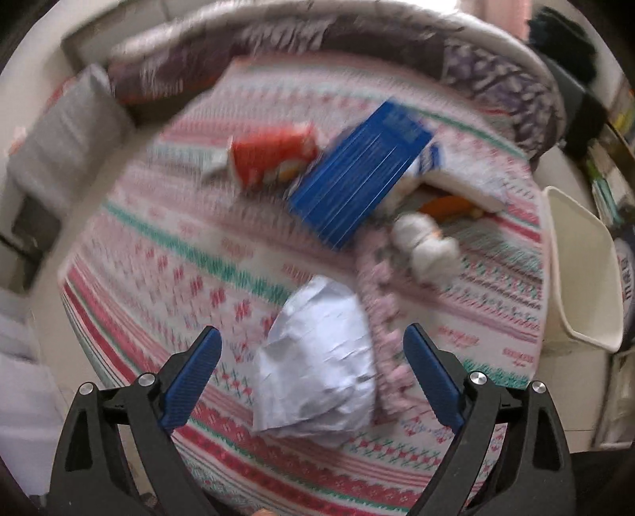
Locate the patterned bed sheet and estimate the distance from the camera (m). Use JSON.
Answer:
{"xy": [167, 270], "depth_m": 0.224}

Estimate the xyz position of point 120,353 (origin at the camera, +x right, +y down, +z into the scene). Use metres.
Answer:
(-0.209, 0.098, 0.190)

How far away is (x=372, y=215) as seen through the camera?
0.704ft

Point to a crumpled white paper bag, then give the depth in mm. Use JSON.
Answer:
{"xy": [314, 357], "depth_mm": 120}

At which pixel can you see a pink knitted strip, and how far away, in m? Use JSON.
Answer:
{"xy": [381, 318], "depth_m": 0.177}

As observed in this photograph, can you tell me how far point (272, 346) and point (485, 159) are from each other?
33.0 cm

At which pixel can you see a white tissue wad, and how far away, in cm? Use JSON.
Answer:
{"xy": [429, 246], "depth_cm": 16.8}

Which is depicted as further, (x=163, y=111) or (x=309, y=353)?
(x=163, y=111)

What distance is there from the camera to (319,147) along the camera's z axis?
0.218 metres

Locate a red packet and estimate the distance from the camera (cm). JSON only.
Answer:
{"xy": [270, 155], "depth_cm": 21.2}

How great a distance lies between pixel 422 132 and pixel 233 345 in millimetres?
247

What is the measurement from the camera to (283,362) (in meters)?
0.128

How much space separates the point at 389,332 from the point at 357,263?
61 millimetres

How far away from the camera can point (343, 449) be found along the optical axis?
144 millimetres

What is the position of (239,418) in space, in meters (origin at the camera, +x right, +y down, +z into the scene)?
(-0.059, 0.125, 0.161)

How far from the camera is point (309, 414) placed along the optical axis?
10.9 cm

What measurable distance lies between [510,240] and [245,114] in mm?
395

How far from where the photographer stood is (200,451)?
14.8cm

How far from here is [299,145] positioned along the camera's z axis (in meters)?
0.213

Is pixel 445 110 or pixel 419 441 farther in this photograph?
pixel 445 110

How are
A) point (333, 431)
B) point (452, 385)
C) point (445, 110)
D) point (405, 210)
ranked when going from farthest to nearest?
point (445, 110) → point (405, 210) → point (333, 431) → point (452, 385)

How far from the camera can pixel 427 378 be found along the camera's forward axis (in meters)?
0.084

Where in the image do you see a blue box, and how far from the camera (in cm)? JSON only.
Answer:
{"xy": [357, 175], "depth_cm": 18.5}
